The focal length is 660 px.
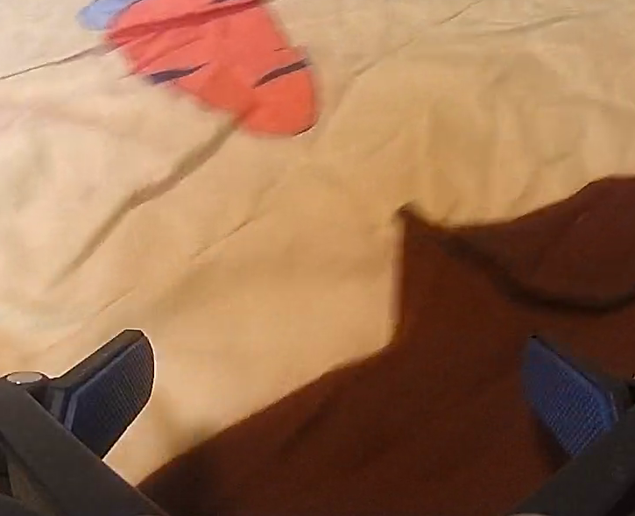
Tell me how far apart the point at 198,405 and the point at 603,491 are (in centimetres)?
12.3

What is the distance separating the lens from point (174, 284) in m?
0.201

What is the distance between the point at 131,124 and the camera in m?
0.258

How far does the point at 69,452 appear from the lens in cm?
7.8

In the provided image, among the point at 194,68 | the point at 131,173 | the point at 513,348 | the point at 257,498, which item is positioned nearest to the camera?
the point at 257,498

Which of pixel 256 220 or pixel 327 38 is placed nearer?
pixel 256 220

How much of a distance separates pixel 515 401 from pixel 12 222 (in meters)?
0.177

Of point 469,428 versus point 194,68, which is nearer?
point 469,428

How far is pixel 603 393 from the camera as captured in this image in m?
0.102

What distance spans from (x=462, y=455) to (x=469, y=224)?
8.4cm

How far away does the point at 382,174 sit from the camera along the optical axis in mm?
233

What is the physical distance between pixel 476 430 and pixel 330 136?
0.132 meters

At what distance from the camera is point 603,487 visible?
0.069 meters

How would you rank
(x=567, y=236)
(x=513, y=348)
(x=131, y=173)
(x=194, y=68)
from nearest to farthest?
(x=513, y=348) → (x=567, y=236) → (x=131, y=173) → (x=194, y=68)

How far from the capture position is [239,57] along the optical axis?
29.2 cm

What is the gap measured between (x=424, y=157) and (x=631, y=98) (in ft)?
0.349

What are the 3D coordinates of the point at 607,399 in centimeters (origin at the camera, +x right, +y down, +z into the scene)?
(4.8, 2.4, 10.0)

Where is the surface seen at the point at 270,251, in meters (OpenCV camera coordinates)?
(-0.015, -0.002, 0.210)

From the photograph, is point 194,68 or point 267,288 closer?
point 267,288

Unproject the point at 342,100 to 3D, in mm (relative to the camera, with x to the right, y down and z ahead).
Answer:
(10, -65, 265)

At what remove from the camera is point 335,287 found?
199mm

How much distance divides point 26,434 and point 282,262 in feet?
0.428

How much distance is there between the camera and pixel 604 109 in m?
0.255
